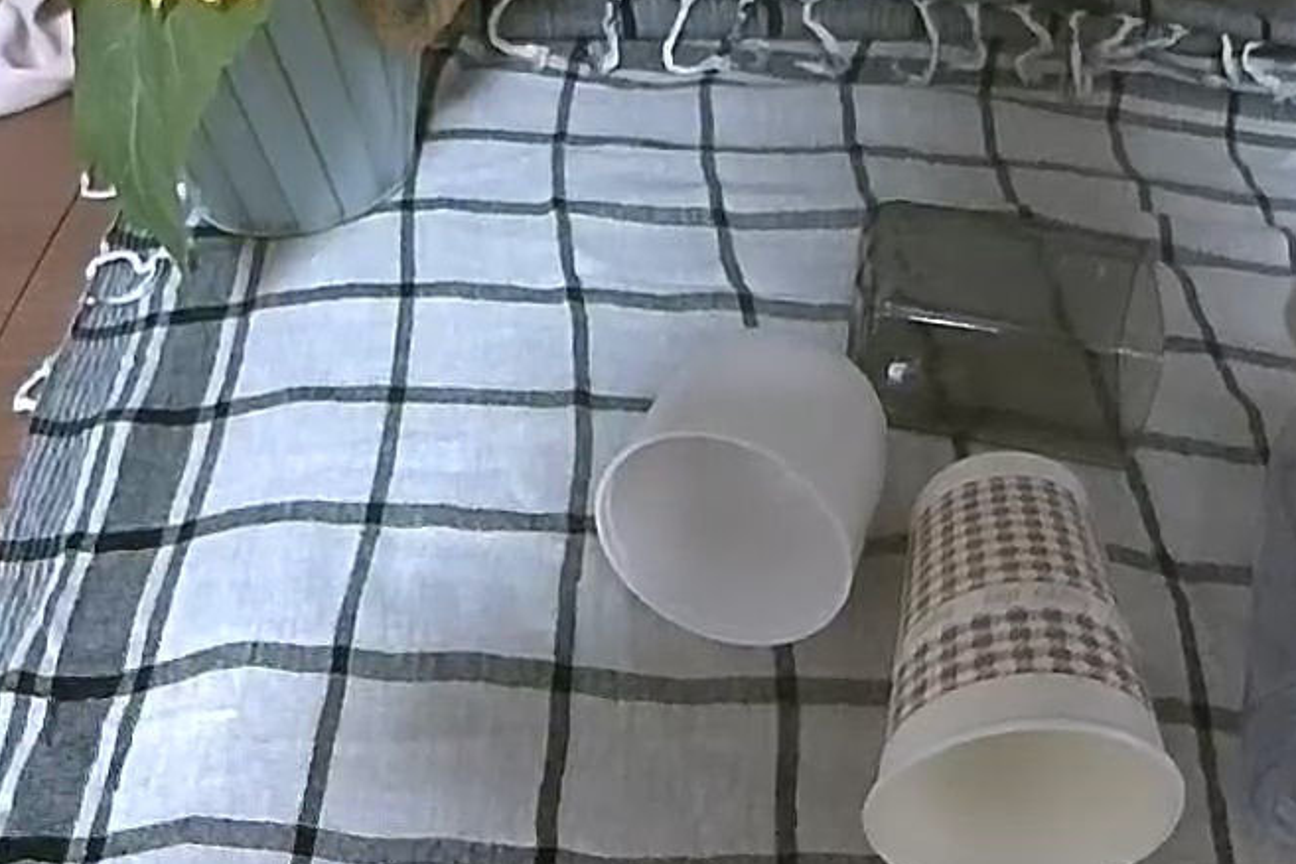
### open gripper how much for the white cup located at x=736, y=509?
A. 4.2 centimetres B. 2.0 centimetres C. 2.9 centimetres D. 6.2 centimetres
D. 6.2 centimetres

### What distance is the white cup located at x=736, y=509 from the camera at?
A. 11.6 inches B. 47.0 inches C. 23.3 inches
A. 11.6 inches

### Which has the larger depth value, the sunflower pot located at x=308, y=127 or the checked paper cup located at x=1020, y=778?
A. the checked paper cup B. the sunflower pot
B. the sunflower pot

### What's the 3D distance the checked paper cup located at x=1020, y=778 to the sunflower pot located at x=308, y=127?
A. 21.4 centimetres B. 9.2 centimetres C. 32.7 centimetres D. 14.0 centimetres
C. 32.7 centimetres

